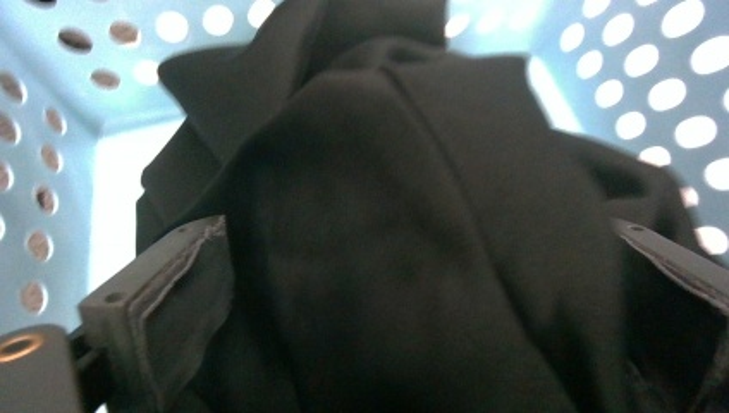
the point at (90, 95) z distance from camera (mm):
133
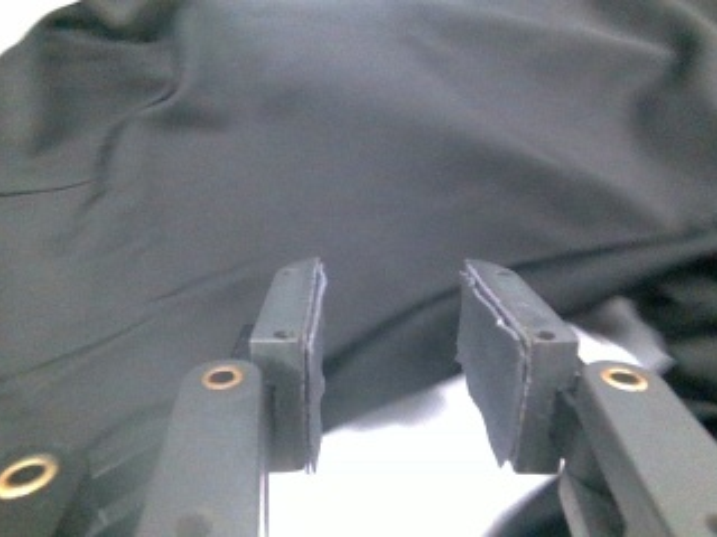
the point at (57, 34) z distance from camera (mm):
223
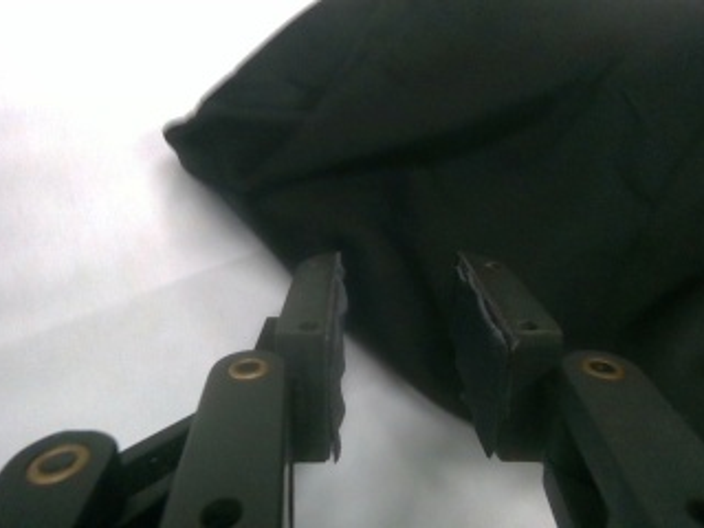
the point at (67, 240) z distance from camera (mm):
105
